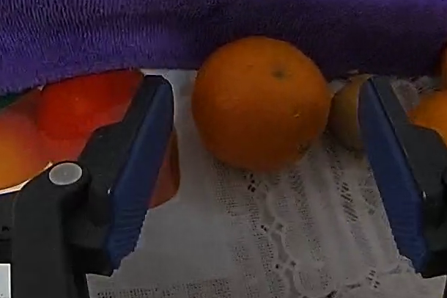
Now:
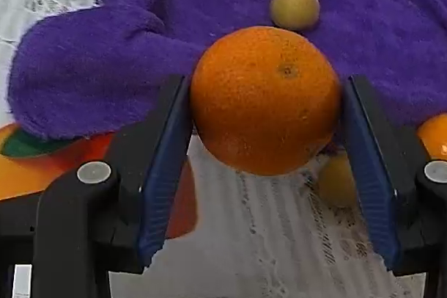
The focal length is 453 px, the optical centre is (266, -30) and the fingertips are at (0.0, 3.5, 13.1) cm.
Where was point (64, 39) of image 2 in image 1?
out of view
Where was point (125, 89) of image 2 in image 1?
[78, 22]
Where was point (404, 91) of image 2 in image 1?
out of view
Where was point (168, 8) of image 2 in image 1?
out of view
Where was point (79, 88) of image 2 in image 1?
[23, 27]
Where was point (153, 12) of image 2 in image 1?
out of view
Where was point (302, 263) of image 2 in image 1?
[316, 224]
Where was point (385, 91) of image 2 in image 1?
out of view
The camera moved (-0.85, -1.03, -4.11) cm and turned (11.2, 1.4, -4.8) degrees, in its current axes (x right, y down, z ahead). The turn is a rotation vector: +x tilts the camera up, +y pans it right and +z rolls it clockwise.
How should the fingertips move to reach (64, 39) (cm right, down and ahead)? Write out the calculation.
Match in image 1: out of view, so can't triangulate
Depth by eye ≈ 15.2 cm
Right of the camera ≈ -7.3 cm
Down from the camera ≈ 2.5 cm
From the fingertips = (right, down, depth) − fingertips = (-7.3, 2.5, 15.2) − (0.0, 3.5, 13.1) = (-7.3, -1.0, 2.1) cm
Between the fingers? no
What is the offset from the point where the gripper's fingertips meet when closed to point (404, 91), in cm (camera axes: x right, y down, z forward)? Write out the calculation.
Match in image 1: out of view, so can't triangulate
Depth by eye ≈ 19.4 cm
Right of the camera ≈ 6.3 cm
Down from the camera ≈ 5.5 cm
From the fingertips = (right, down, depth) − fingertips = (6.3, 5.5, 19.4) − (0.0, 3.5, 13.1) = (6.3, 2.0, 6.3) cm
Between the fingers? no
